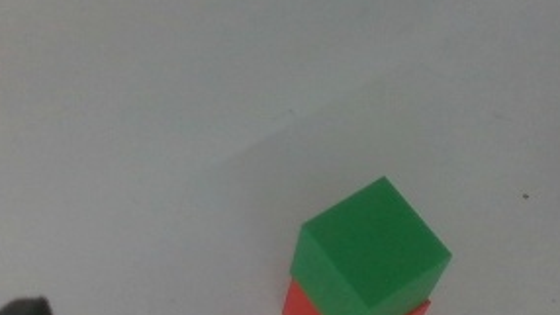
Q1. Find the distance between pixel (x=2, y=231) and the camera.
A1. 20.8 inches

Q2. Check whether the distance from the camera to pixel (x=136, y=243) exceeds 9 inches. (yes/no)
A2. Yes

Q3. How much greater is the camera distance to pixel (x=465, y=165) than to pixel (x=343, y=290)?
A3. 7.5 inches

